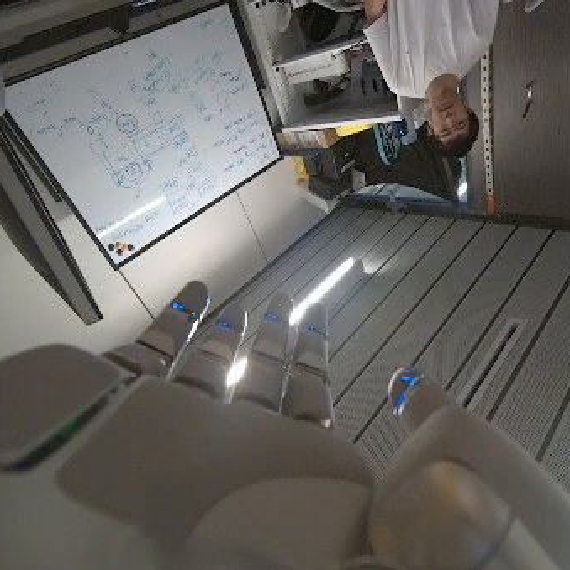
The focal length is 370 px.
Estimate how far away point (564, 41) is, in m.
1.55
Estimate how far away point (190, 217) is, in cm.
198.1
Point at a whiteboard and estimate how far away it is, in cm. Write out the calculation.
Location: (140, 125)
Opposite edges: (52, 181), (262, 100)
Span in the image = √((262 − 52)² + (181 − 100)²) = 225 px
Real span ≈ 109.8 cm
Depth = focal length × real span ÷ span in the image = 370 × 109.8 ÷ 225 = 180.6 cm
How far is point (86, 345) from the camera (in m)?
2.02
